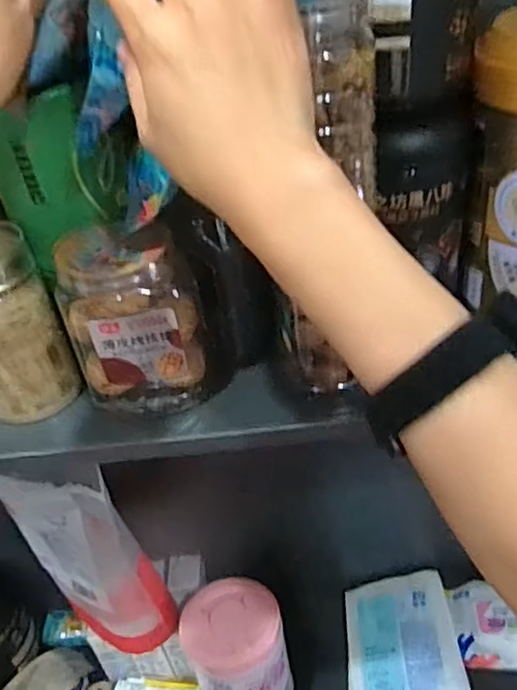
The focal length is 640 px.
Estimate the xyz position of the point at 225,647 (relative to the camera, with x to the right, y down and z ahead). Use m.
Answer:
(-0.033, 0.299, 0.615)

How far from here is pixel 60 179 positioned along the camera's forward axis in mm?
419

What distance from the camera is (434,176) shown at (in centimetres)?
43.8

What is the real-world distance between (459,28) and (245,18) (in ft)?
0.526

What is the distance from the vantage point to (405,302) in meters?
0.261

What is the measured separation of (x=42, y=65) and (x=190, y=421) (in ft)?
0.748

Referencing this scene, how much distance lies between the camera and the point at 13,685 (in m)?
0.748

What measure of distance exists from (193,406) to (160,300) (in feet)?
0.273

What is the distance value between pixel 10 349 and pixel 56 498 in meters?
0.178

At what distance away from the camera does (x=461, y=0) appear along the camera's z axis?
0.369 metres

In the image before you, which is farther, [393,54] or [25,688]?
[25,688]

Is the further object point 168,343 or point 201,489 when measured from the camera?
point 201,489

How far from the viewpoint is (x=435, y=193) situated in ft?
1.399

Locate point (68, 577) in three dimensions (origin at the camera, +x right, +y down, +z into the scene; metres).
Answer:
(-0.186, 0.229, 0.622)

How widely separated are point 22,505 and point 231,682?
0.271m

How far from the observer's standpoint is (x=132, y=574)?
1.932ft

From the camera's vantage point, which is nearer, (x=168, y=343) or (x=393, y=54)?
(x=393, y=54)

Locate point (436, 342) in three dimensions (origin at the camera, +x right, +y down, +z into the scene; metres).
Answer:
(0.072, -0.001, 0.257)

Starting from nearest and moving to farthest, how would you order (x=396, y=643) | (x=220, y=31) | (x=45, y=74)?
(x=220, y=31) < (x=45, y=74) < (x=396, y=643)

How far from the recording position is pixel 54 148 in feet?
1.340

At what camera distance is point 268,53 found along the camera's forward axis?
281 millimetres

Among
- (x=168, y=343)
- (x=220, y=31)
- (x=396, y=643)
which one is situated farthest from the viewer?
(x=396, y=643)

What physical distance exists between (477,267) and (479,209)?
0.043 metres
